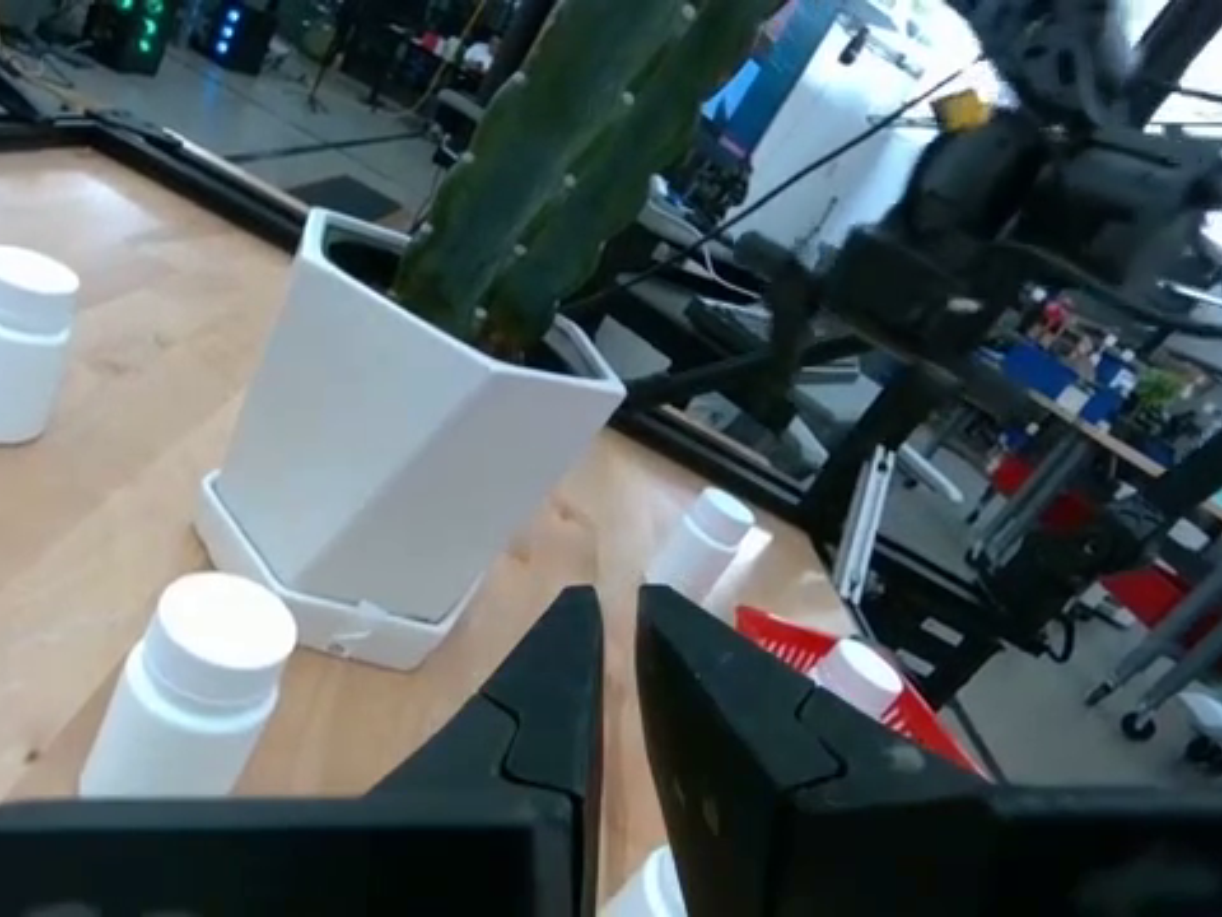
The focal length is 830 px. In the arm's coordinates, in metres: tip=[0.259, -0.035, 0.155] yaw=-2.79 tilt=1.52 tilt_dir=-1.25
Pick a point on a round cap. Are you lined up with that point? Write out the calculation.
Round cap: pixel (220, 638)
Where the gripper would land if it went straight down: below the image
Offset right in the image ~ -0.049 m
Offset up in the image ~ 0.080 m
Image right, in the arm's axes = (cos(yaw), sin(yaw)) = (cos(-2.79), sin(-2.79)) = (-0.939, -0.344)
Image up, in the arm's axes = (-sin(yaw), cos(yaw)) = (0.344, -0.939)
Move = offset right * image right + offset up * image up = -0.049 * (-0.939, -0.344) + 0.080 * (0.344, -0.939) = (0.074, -0.058) m
New position = tip + move = (0.259, -0.035) + (0.074, -0.058) = (0.333, -0.093) m
Distance to move = sqrt(0.074**2 + (-0.058)**2) = 0.094 m
Lined up (within 0.02 m)? 0.094 >= 0.02, so no
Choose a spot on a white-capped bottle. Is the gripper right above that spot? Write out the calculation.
White-capped bottle: pixel (199, 686)
Where the gripper would land if it went straight down: below the image
Offset right in the image ~ -0.047 m
Offset up in the image ~ 0.073 m
Image right, in the arm's axes = (cos(yaw), sin(yaw)) = (cos(-2.79), sin(-2.79)) = (-0.939, -0.344)
Image up, in the arm's axes = (-sin(yaw), cos(yaw)) = (0.344, -0.939)
Move = offset right * image right + offset up * image up = -0.047 * (-0.939, -0.344) + 0.073 * (0.344, -0.939) = (0.069, -0.052) m
New position = tip + move = (0.259, -0.035) + (0.069, -0.052) = (0.328, -0.087) m
Distance to move = sqrt(0.069**2 + (-0.052)**2) = 0.086 m
Lined up (within 0.02 m)? 0.086 >= 0.02, so no
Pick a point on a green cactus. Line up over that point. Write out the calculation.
Green cactus: pixel (556, 105)
Where the gripper would land if it went straight down: below the image
Offset right in the image ~ -0.035 m
Offset up in the image ~ 0.204 m
Image right, in the arm's axes = (cos(yaw), sin(yaw)) = (cos(-2.79), sin(-2.79)) = (-0.939, -0.344)
Image up, in the arm's axes = (-sin(yaw), cos(yaw)) = (0.344, -0.939)
Move = offset right * image right + offset up * image up = -0.035 * (-0.939, -0.344) + 0.204 * (0.344, -0.939) = (0.103, -0.180) m
New position = tip + move = (0.259, -0.035) + (0.103, -0.180) = (0.362, -0.215) m
Distance to move = sqrt(0.103**2 + (-0.180)**2) = 0.207 m
Lined up before the move (within 0.02 m)? 0.207 >= 0.02, so no
